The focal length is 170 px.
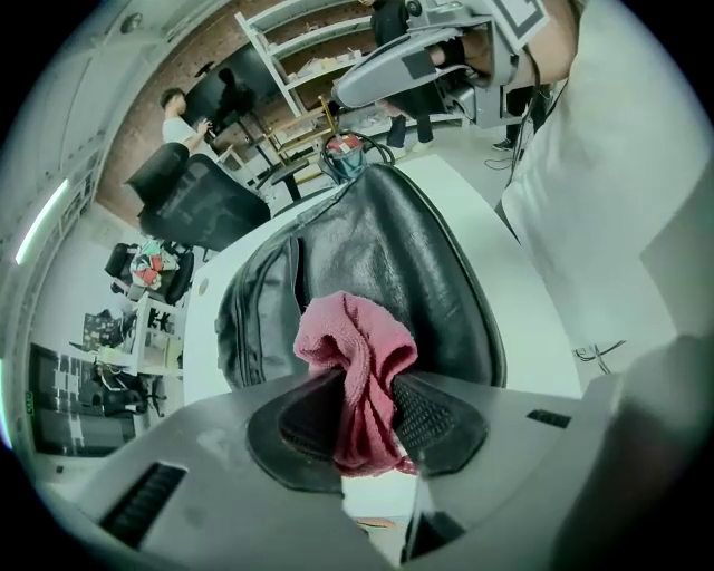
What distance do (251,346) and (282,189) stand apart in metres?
2.256

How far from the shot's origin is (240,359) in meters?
0.214

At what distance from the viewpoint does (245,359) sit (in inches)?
8.44

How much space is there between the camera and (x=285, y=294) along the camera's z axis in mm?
229

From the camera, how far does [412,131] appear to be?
5.436 feet

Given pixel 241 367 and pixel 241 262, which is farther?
pixel 241 262

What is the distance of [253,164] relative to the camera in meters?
2.018

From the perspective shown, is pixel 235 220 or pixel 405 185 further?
pixel 235 220

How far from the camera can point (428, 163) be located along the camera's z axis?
313mm

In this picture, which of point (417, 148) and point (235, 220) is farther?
point (417, 148)

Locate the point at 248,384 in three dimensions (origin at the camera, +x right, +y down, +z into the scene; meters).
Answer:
(-0.159, 0.141, 0.193)

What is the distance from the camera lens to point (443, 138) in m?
1.473

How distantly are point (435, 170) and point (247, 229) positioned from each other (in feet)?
2.682

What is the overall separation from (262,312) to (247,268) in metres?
0.078

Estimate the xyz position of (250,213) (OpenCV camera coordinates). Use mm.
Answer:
(-566, -365, 741)

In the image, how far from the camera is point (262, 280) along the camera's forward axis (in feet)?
0.800

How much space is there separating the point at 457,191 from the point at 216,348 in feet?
1.939
